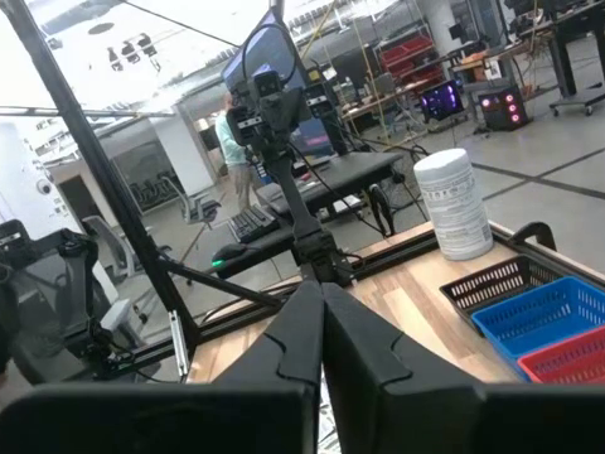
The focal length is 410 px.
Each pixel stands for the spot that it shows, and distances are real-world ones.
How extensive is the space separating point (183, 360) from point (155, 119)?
377.5 cm

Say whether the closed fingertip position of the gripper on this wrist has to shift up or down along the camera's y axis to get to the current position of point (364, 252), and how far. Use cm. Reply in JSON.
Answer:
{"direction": "down", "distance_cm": 4.4}

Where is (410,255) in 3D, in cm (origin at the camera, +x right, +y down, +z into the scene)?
(24.0, 6.4, 93.0)

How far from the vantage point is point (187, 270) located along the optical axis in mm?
920

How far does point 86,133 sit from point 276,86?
409mm

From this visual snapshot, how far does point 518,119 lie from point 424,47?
4.310 ft

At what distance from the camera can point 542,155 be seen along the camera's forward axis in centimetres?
363.4

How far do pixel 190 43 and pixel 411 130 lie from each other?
2634mm

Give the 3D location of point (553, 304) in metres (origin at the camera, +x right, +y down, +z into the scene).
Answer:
(0.359, 0.111, 0.599)

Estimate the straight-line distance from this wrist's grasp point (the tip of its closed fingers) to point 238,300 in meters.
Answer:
0.942

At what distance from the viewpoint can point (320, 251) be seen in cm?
94.7

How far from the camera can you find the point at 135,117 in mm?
4020

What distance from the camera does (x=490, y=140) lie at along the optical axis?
4.421m

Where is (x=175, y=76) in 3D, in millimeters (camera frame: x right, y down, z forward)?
(-1277, -1512, 4022)

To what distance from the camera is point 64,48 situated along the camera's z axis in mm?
3687

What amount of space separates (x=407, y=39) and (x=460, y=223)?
4473 millimetres

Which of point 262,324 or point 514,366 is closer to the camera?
point 514,366

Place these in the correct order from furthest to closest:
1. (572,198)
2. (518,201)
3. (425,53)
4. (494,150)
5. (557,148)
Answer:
(425,53) → (494,150) → (557,148) → (518,201) → (572,198)

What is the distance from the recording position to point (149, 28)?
12.610 ft

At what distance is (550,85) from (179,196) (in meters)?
4.299

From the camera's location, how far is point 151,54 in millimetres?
3896

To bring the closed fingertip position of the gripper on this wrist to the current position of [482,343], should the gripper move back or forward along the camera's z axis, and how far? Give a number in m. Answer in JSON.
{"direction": "forward", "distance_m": 0.492}

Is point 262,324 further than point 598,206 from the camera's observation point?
No

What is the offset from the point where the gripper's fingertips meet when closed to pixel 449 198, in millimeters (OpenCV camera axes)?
(284, -75, 712)

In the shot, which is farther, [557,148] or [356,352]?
[557,148]

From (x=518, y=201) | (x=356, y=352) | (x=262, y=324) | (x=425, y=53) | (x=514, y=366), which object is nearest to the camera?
(x=356, y=352)

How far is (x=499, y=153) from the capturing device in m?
4.131
